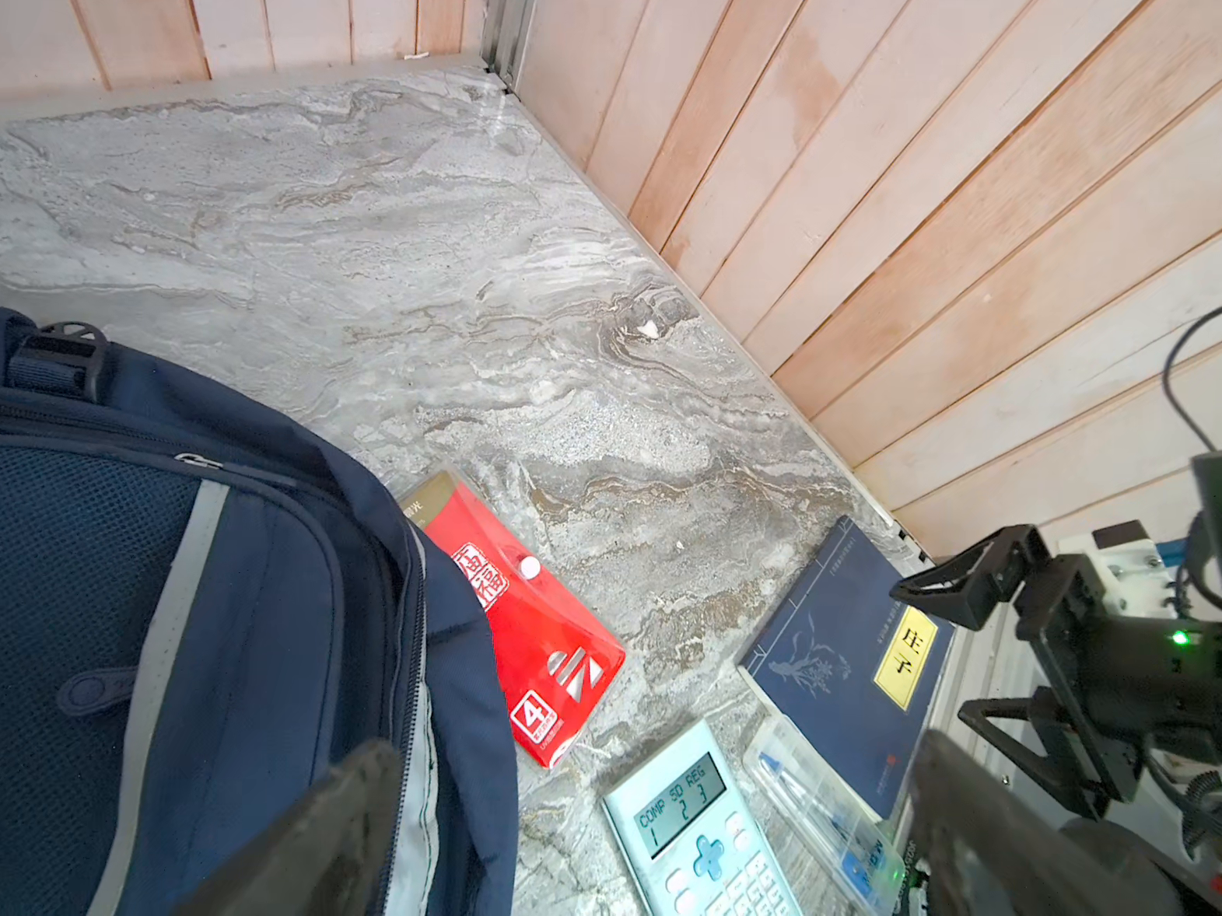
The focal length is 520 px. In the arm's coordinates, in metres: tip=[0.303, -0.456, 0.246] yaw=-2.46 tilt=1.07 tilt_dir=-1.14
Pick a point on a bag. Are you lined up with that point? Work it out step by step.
Bag: pixel (195, 613)
Where the gripper would land if lowered vertically: (476, 791)
Gap right in the image ≈ -0.124 m
Gap up in the image ≈ 0.058 m
Image right, in the arm's axes = (cos(yaw), sin(yaw)) = (cos(-2.46), sin(-2.46)) = (-0.777, -0.630)
Image up, in the arm's axes = (-sin(yaw), cos(yaw)) = (0.630, -0.777)
Move = gap right * image right + gap up * image up = -0.124 * (-0.777, -0.630) + 0.058 * (0.630, -0.777) = (0.133, 0.033) m
Target = tip + move = (0.303, -0.456) + (0.133, 0.033) = (0.436, -0.423) m
Distance to move = sqrt(0.133^2 + 0.033^2) = 0.137 m
Lined up (within 0.02 m)? 0.137 >= 0.02, so no
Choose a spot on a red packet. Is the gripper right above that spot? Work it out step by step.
Red packet: pixel (558, 652)
Where the gripper would land if lowered vertically: (476, 791)
Gap right in the image ≈ 0.042 m
Gap up in the image ≈ 0.070 m
Image right, in the arm's axes = (cos(yaw), sin(yaw)) = (cos(-2.46), sin(-2.46)) = (-0.777, -0.630)
Image up, in the arm's axes = (-sin(yaw), cos(yaw)) = (0.630, -0.777)
Move = gap right * image right + gap up * image up = 0.042 * (-0.777, -0.630) + 0.070 * (0.630, -0.777) = (0.011, -0.081) m
Target = tip + move = (0.303, -0.456) + (0.011, -0.081) = (0.314, -0.537) m
Distance to move = sqrt(0.011^2 + (-0.081)^2) = 0.082 m
Lined up (within 0.02 m)? 0.082 >= 0.02, so no
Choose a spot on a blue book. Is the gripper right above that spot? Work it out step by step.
Blue book: pixel (844, 661)
Where the gripper would land if lowered vertically: (476, 791)
Gap right in the image ≈ 0.269 m
Gap up in the image ≈ 0.082 m
Image right, in the arm's axes = (cos(yaw), sin(yaw)) = (cos(-2.46), sin(-2.46)) = (-0.777, -0.630)
Image up, in the arm's axes = (-sin(yaw), cos(yaw)) = (0.630, -0.777)
Move = gap right * image right + gap up * image up = 0.269 * (-0.777, -0.630) + 0.082 * (0.630, -0.777) = (-0.157, -0.233) m
Target = tip + move = (0.303, -0.456) + (-0.157, -0.233) = (0.146, -0.689) m
Distance to move = sqrt((-0.157)^2 + (-0.233)^2) = 0.281 m
Lined up (within 0.02 m)? 0.281 >= 0.02, so no
